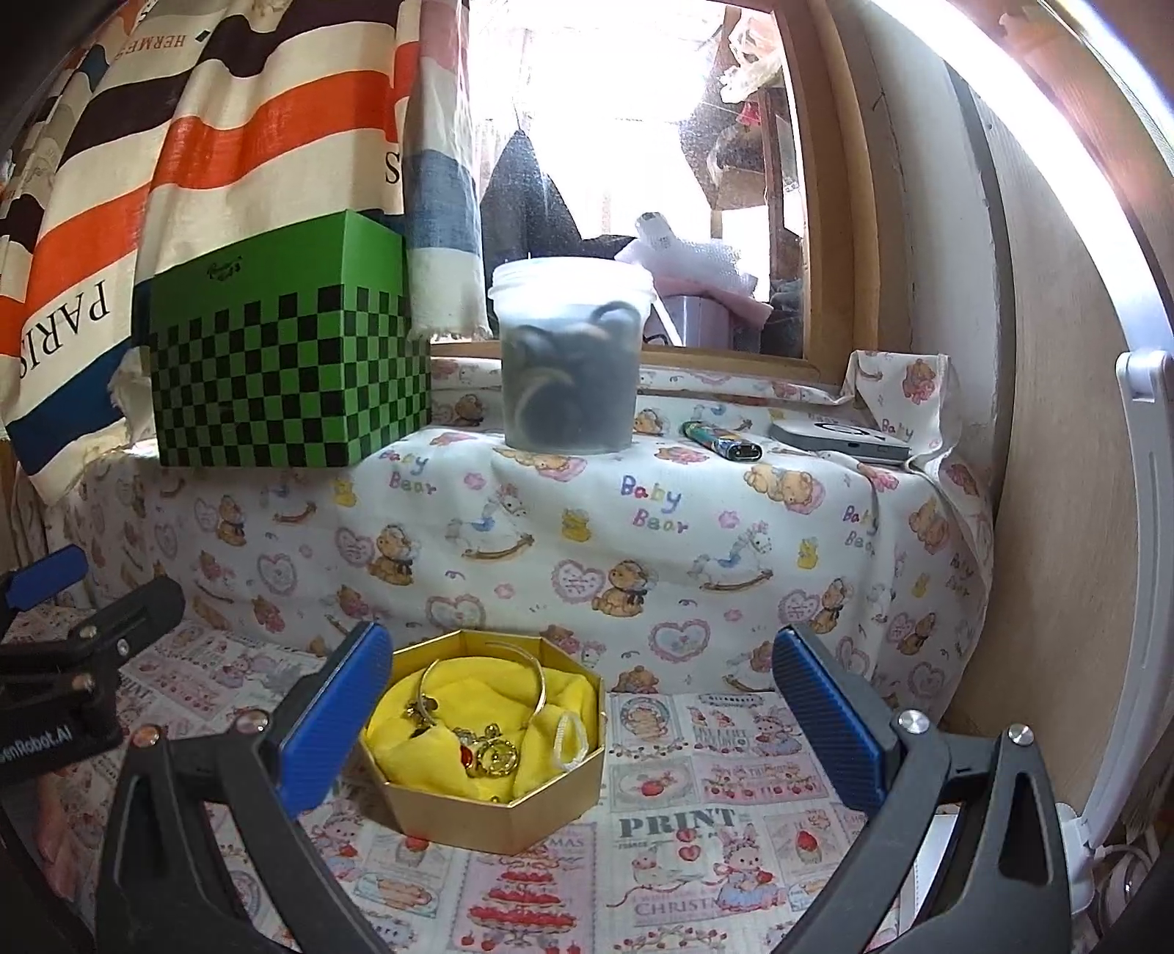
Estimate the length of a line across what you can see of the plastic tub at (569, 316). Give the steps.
True size ~ 7.6 cm
Opposite edges: (502, 355), (640, 355)
Size in the image = 640 - 502 = 138 px
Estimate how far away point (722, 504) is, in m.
0.22
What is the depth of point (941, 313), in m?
0.25
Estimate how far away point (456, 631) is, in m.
0.24
